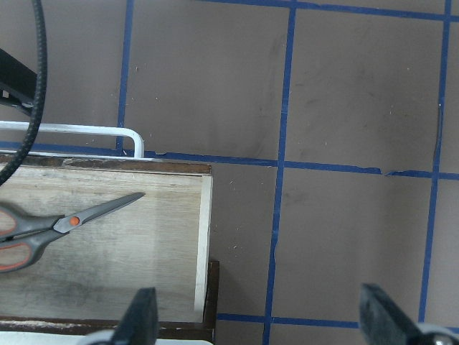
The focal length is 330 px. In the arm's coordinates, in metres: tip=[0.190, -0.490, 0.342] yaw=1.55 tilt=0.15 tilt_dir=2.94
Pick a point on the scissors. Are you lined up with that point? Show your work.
Scissors: pixel (21, 251)
Going straight down, the gripper lands at: (235, 221)
Gap right in the picture ≈ -0.239 m
Gap up in the picture ≈ -0.016 m
Picture right, in the arm's axes = (cos(yaw), sin(yaw)) = (cos(1.55), sin(1.55)) = (0.021, 1.000)
Picture up, in the arm's axes = (-sin(yaw), cos(yaw)) = (-1.000, 0.021)
Move = gap right × picture right + gap up × picture up = -0.239 × (0.021, 1.000) + (-0.016) × (-1.000, 0.021) = (0.011, -0.239) m
New position = tip + move = (0.190, -0.490) + (0.011, -0.239) = (0.201, -0.729) m
Distance to move = √(0.011² + (-0.239)²) = 0.239 m
Lined up (within 0.02 m)? 0.239 ≥ 0.02, so no
